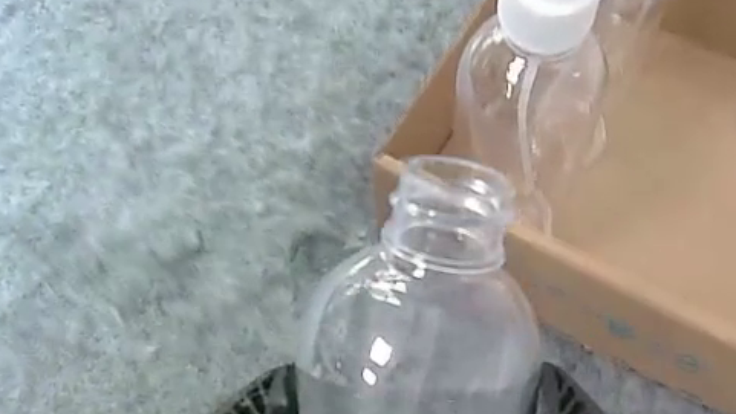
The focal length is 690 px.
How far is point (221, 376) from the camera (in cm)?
24.4
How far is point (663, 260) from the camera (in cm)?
26.1
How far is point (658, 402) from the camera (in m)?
0.240
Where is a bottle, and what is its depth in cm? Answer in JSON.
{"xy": [533, 61], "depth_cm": 17.2}
